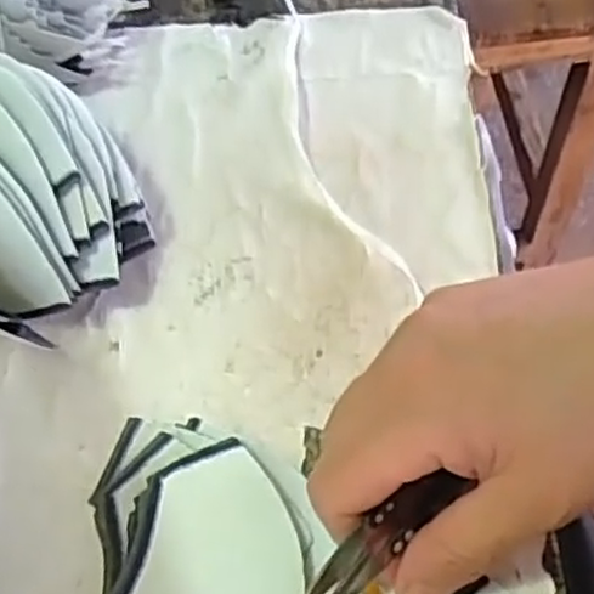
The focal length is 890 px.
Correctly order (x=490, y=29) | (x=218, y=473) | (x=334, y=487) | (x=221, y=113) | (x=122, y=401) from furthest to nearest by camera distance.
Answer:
1. (x=490, y=29)
2. (x=221, y=113)
3. (x=122, y=401)
4. (x=218, y=473)
5. (x=334, y=487)

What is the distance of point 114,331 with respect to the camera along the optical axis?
337 mm

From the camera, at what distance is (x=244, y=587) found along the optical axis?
0.886 ft

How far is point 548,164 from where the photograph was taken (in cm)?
94.0

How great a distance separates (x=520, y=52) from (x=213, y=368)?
56.9cm

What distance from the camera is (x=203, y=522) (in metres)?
0.281

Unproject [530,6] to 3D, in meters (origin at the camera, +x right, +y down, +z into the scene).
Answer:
(0.194, -0.238, 0.784)

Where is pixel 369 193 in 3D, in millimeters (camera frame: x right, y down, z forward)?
(29, -41, 368)

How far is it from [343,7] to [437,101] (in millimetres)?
71

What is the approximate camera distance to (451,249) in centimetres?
35.5

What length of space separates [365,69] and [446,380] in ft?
0.699

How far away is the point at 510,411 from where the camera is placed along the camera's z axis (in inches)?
9.12

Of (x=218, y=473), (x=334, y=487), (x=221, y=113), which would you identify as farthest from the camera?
(x=221, y=113)

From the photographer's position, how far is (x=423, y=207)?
1.200 feet

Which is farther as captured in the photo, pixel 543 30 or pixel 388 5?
pixel 543 30

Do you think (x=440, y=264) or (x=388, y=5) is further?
(x=388, y=5)

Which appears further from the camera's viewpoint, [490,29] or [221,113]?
[490,29]

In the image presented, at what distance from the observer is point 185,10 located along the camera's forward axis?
1.422 ft

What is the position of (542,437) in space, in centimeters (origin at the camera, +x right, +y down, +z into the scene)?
(6.4, 3.7, 23.2)

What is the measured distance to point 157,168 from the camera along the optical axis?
0.382m

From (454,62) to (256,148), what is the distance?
98 millimetres

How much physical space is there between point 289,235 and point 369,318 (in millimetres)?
49

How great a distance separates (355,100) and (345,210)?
0.195 feet
